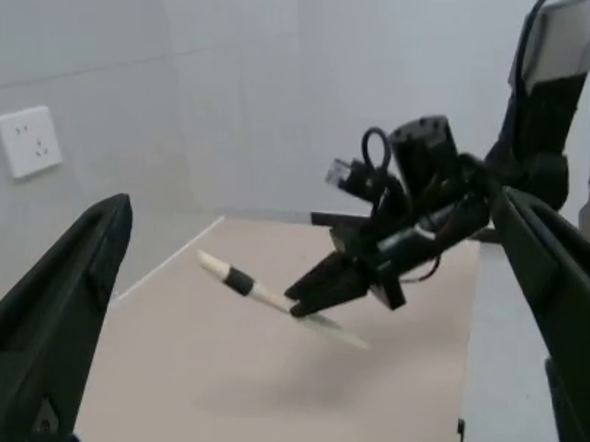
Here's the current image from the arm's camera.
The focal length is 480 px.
(1) what depth is the spot at pixel (543, 171) at
Measure in m. Tell me briefly.
Solution: Around 0.470m.
(2) Where along the depth axis is the spot at pixel (420, 365), counting from the camera (m)? Tell me briefly.
Solution: Roughly 0.690m from the viewpoint.
(3) How far is the spot at pixel (193, 406) from me, looking through this camera (m)? Tell me briefly.
Solution: Roughly 0.641m.
(4) From where this photo was taken, how far away is the spot at pixel (267, 441) (m)? Tell me briefly.
Solution: Roughly 0.575m.
